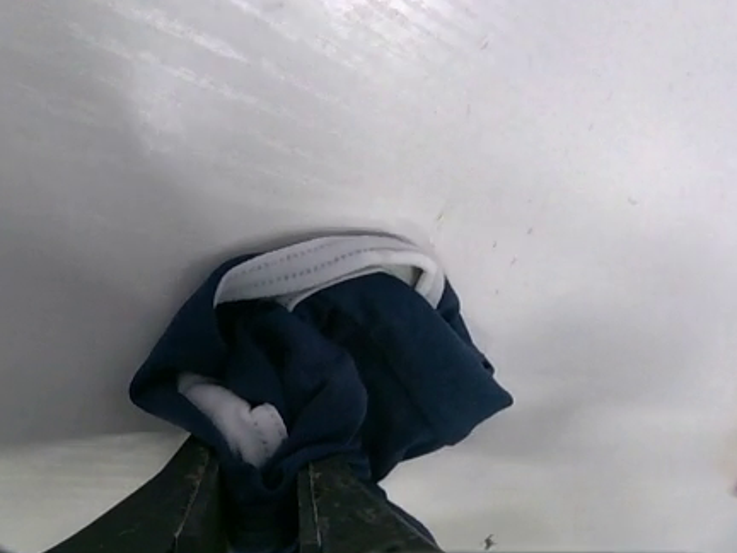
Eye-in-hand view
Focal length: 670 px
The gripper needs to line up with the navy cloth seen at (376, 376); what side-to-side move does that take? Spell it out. twenty-five millimetres to the right
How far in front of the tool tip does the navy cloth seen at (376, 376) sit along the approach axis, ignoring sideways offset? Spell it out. ten millimetres
